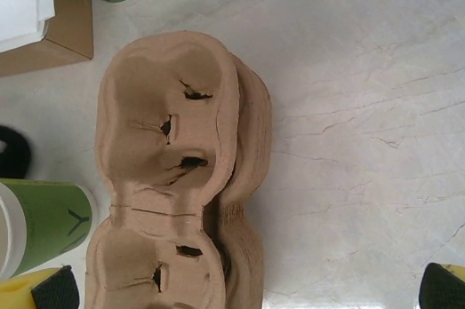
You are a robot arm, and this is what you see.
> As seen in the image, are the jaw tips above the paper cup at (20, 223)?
no
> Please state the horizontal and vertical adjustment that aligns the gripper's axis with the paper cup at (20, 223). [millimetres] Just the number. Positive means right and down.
[-151, 73]
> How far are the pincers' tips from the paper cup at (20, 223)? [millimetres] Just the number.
206
